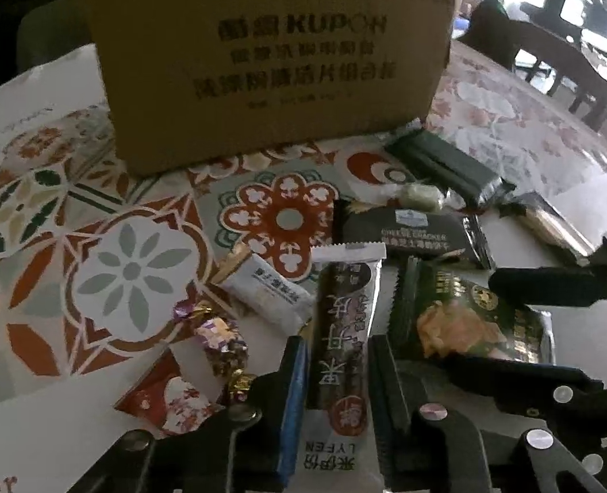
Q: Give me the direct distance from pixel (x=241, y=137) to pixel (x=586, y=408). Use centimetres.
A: 22.5 cm
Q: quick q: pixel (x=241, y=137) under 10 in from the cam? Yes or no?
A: Yes
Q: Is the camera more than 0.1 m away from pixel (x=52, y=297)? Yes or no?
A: Yes
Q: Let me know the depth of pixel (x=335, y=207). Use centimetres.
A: 18.7 cm
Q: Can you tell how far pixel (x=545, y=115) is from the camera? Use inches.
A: 12.9 in
